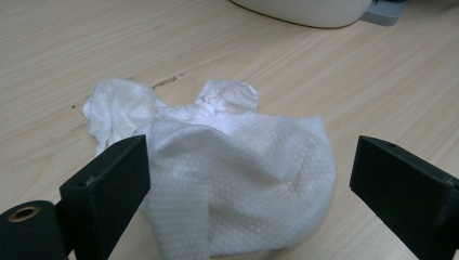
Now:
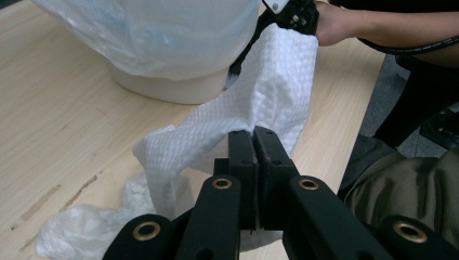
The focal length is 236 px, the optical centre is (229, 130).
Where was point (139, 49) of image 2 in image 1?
out of view
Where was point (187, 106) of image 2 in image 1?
[308, 28]
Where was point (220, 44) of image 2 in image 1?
out of view
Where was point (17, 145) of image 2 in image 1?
[108, 35]
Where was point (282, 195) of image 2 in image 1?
on the gripper
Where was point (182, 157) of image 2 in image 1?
moved
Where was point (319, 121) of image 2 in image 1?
out of view
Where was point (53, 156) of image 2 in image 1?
[137, 50]
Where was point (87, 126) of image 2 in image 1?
[181, 29]
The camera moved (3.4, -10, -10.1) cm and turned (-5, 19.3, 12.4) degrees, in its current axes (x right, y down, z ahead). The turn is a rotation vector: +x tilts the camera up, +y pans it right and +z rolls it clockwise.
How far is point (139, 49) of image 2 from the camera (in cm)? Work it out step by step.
Same point in image 1: out of view, so can't triangulate
Depth: about 20.6 cm
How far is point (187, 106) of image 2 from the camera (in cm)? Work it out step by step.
Same point in image 1: (308, 28)
Lens distortion: small
Corrected for the turn = (308, 28) rotated by (5, -19.3, -12.4) degrees = (202, 1)
Shift in y = 1 - 106 = -105 px
Pixels from centre = 1 - 130 = -129 px
Depth = (focal length * move down - pixels from centre * move ahead) / shift = (236 * (-10) - (-129) * (-10.1)) / (-105) = (-2360 - 1302.9) / (-105) = -3662.9 / (-105) = 34.9 cm
